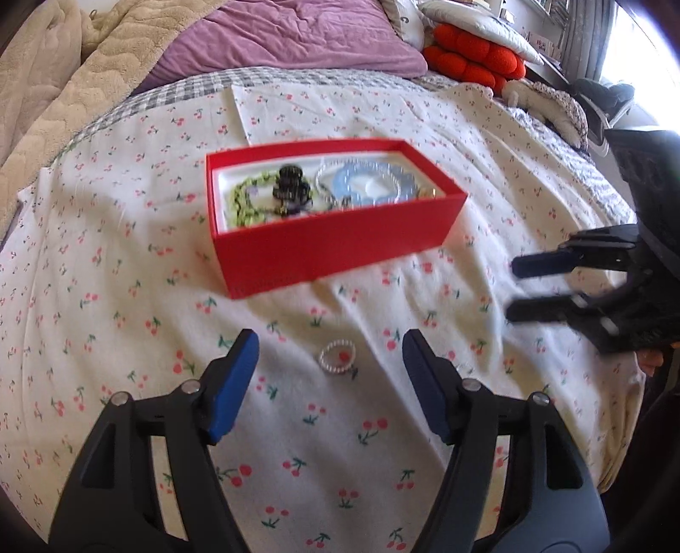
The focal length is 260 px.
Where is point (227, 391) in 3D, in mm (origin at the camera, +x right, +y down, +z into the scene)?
(-34, 42, 77)

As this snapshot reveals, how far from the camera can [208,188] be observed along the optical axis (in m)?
0.139

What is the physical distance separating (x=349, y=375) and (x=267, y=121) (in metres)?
0.302

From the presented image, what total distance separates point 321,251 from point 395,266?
6.3cm

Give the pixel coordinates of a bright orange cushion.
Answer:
(471, 56)

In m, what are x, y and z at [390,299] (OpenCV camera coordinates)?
(0.041, 0.021, 0.170)

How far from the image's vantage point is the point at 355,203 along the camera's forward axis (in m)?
0.171

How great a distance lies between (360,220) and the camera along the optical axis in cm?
14.8

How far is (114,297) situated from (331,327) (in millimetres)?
152

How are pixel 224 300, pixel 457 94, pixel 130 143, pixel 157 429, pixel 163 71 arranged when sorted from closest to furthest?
pixel 157 429
pixel 224 300
pixel 130 143
pixel 163 71
pixel 457 94

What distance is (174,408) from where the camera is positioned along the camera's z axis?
0.061m

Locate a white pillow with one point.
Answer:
(480, 26)

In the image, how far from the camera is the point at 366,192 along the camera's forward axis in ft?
0.593

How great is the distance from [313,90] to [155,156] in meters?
0.244

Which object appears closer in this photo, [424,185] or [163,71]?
[424,185]

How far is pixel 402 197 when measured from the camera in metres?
0.184

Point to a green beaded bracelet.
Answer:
(244,200)

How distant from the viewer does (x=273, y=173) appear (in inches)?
7.10

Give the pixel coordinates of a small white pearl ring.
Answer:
(335, 358)

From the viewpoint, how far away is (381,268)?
18.4 centimetres

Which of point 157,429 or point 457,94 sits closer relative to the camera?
point 157,429

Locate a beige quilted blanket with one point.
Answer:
[46, 84]

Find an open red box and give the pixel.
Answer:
[335,243]
